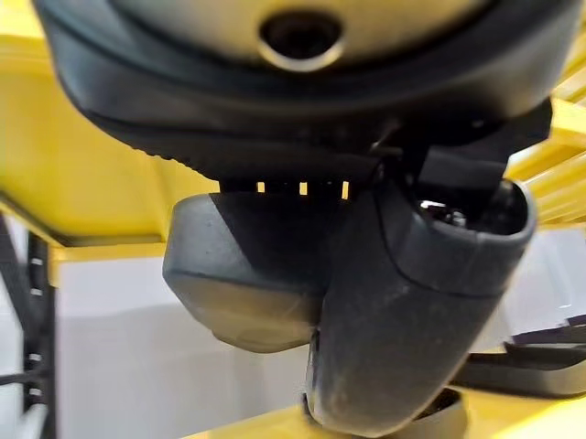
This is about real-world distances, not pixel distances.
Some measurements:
pixel (144,129) to pixel (341,207) straight line:
2.3 inches
pixel (144,129)/pixel (288,328) closer to camera:
Pixel (144,129)
pixel (184,203) observed depth:
3.7 inches
distance between pixel (288,328) and pixel (364,408):
1.4 inches
pixel (196,213) to pixel (184,203) dist:
0.2 inches
pixel (196,213) observed depth:
3.7 inches
